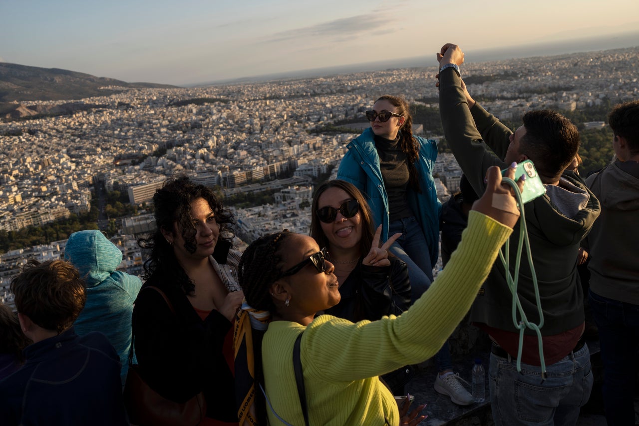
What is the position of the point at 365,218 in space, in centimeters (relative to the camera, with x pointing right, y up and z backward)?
(13, -2, -154)

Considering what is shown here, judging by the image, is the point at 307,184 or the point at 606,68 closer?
the point at 307,184

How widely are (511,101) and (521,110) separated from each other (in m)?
5.91

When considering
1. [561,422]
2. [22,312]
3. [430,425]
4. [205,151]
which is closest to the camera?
[22,312]

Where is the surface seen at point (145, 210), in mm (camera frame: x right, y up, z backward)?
(-7799, 112, -23625)

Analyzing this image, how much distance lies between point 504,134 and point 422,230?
0.64m

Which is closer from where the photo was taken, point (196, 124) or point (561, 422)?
point (561, 422)

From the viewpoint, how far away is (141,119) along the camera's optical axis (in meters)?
60.2

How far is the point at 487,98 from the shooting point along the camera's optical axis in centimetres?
4041

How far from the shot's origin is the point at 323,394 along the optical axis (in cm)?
93

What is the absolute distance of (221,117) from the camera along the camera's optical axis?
57656 mm

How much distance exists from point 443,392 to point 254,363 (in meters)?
1.13

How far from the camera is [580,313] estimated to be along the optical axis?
54.2 inches

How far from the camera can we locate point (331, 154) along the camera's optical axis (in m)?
32.1

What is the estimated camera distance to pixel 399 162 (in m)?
2.23

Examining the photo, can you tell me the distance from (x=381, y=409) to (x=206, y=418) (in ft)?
1.67

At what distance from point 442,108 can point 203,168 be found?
34.0 m

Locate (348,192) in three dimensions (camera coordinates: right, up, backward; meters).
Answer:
(0.09, 0.06, -1.55)

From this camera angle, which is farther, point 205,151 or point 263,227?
point 205,151

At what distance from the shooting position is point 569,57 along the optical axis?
79.4 meters

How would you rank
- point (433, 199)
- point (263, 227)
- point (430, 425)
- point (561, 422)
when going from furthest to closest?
point (263, 227)
point (433, 199)
point (430, 425)
point (561, 422)

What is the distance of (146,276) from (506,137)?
3.78 ft

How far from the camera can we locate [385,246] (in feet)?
4.21
